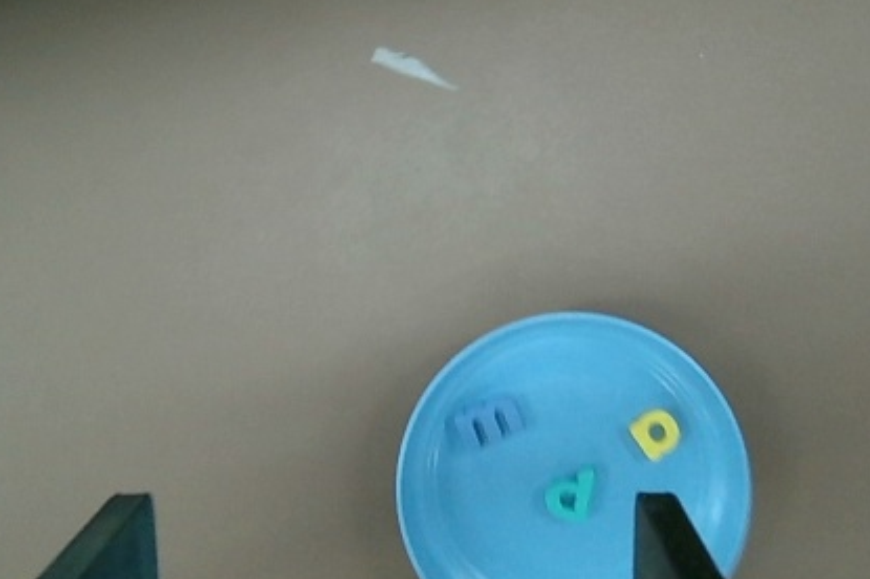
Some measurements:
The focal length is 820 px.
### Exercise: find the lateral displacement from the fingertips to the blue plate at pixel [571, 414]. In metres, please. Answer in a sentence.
Lining my fingers up with the blue plate at pixel [571, 414] takes a sideways move of 0.080 metres to the right.

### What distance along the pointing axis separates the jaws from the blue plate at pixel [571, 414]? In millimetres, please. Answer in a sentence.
The gripper's remaining advance to be level with the blue plate at pixel [571, 414] is 298 millimetres.

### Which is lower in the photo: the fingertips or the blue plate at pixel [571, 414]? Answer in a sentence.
In the photo, the fingertips appear lower than the blue plate at pixel [571, 414].

